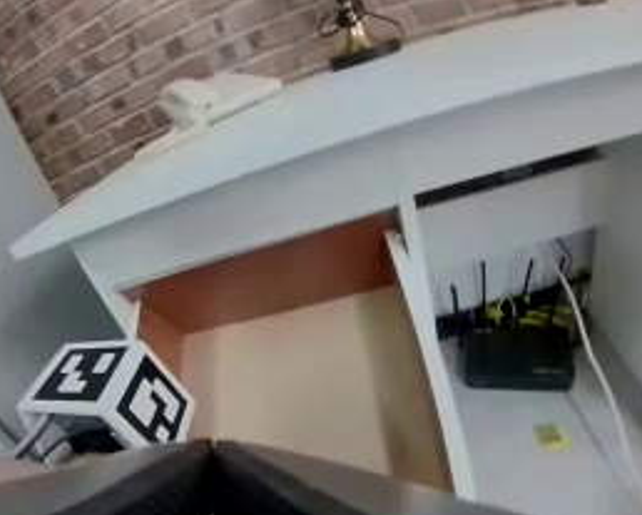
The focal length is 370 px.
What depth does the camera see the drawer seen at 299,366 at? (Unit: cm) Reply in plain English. The drawer seen at 299,366 sits 41.7 centimetres from the camera.
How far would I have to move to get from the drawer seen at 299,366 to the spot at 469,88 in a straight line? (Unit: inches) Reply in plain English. The distance separating the drawer seen at 299,366 and the spot at 469,88 is roughly 12.5 inches.
